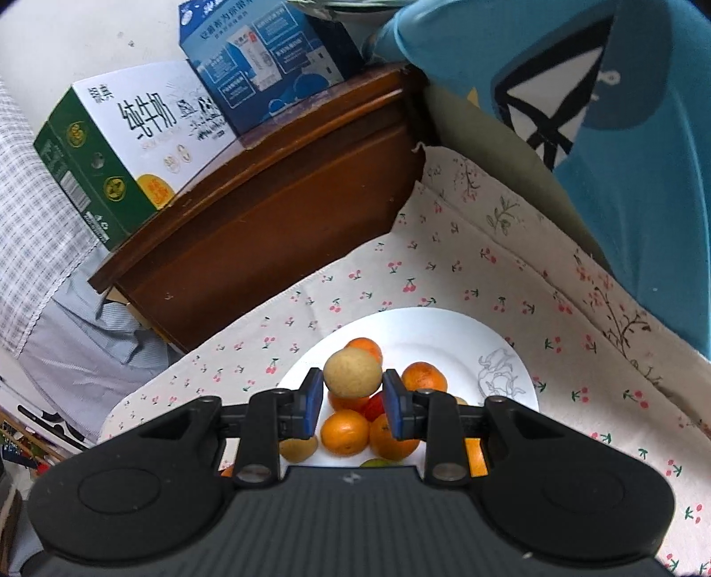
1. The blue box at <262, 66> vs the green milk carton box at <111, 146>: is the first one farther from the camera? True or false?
true
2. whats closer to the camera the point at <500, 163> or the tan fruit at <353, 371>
tan fruit at <353, 371>
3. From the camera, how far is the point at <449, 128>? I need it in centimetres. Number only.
27.1
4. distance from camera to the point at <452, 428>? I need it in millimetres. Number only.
74
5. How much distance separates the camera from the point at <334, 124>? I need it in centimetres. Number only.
28.8
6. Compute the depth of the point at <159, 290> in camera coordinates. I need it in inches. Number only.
15.7
